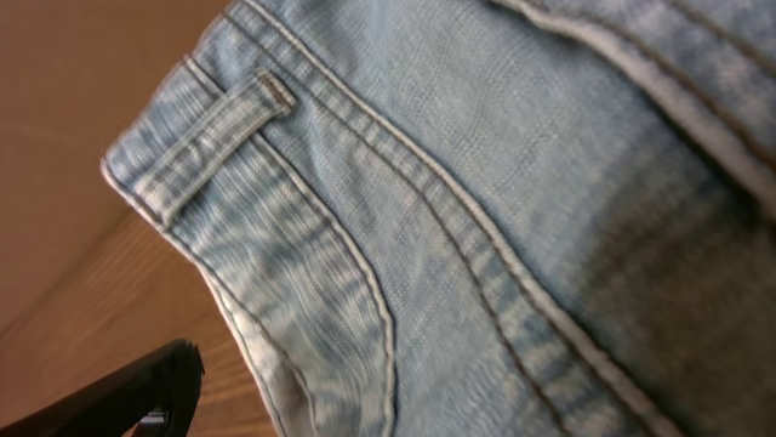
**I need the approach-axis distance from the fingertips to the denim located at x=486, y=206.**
0.008 m

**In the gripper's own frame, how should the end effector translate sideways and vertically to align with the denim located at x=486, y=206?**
right: 0.023 m / up: 0.037 m

